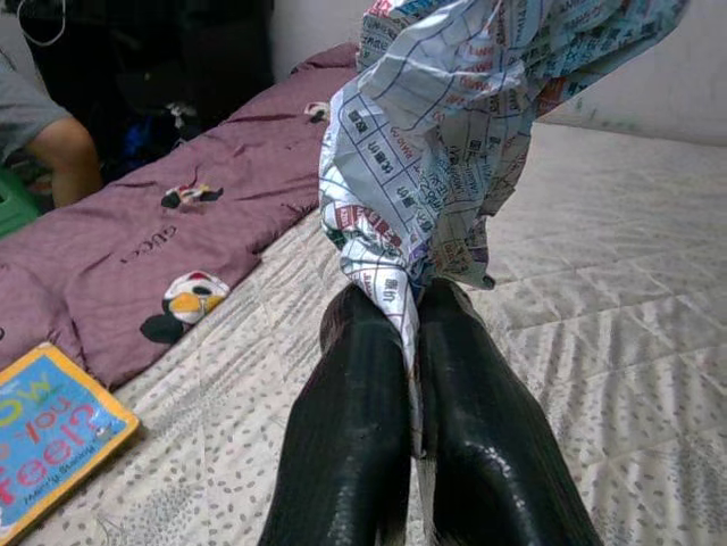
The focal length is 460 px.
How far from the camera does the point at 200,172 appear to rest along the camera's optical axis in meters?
0.986

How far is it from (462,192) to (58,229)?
3.081 feet

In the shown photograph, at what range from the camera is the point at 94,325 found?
615mm

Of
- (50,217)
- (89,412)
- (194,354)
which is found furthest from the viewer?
(50,217)

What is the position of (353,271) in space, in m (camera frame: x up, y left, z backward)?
(0.000, 0.001, -0.086)

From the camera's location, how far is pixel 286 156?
3.330 feet

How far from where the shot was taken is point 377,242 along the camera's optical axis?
0.290 feet

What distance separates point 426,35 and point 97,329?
0.654 m

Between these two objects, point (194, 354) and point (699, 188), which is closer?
point (194, 354)

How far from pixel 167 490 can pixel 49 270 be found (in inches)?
17.73

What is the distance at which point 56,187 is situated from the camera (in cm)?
113.8

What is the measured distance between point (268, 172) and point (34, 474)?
0.664m

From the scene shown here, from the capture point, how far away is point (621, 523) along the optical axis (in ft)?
1.362

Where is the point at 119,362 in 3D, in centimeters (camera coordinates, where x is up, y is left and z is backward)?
(-11.6, 29.9, -57.5)

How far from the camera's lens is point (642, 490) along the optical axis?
438mm

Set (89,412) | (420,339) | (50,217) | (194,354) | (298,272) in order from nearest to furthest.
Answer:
(420,339)
(89,412)
(194,354)
(298,272)
(50,217)

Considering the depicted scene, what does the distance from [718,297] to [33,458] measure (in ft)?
2.855

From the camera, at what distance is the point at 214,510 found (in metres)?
0.436

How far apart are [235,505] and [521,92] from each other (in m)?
0.463

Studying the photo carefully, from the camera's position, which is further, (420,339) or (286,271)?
(286,271)

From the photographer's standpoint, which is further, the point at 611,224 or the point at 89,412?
the point at 611,224

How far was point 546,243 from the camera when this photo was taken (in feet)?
2.533

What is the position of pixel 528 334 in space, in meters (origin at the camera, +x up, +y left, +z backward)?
(-0.086, -0.219, -0.604)
